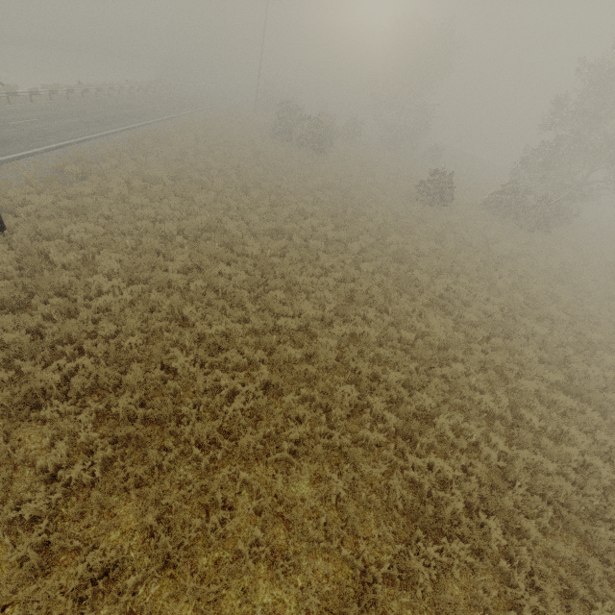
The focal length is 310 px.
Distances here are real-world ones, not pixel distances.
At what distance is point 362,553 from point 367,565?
0.27 m

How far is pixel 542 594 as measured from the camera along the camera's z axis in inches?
209

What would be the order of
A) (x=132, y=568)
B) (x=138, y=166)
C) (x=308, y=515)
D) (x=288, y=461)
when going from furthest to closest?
1. (x=138, y=166)
2. (x=288, y=461)
3. (x=308, y=515)
4. (x=132, y=568)

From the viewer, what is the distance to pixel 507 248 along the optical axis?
1931cm

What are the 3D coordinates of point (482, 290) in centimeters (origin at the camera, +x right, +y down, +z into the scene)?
(806, -77, 1414)

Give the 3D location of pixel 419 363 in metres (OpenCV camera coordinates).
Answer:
(3.49, 1.75, 9.59)

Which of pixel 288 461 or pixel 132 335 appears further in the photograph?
pixel 132 335

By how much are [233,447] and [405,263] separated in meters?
11.3

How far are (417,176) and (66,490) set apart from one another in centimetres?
3374

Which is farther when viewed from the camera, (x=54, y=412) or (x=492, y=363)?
(x=492, y=363)

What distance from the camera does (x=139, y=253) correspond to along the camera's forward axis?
37.6 feet

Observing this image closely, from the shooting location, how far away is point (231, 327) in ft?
29.1

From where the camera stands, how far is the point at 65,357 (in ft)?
23.2

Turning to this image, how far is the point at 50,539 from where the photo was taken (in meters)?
4.50

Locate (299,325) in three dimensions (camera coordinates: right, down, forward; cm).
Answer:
(-26, 57, 977)

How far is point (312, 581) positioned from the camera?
15.2ft

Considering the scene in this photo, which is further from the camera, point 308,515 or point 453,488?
point 453,488

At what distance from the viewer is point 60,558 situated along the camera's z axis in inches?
186

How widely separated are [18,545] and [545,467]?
1034cm

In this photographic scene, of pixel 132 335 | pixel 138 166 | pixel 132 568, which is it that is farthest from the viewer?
pixel 138 166

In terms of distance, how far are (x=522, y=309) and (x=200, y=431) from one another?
1465 cm

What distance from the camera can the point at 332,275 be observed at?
41.2ft
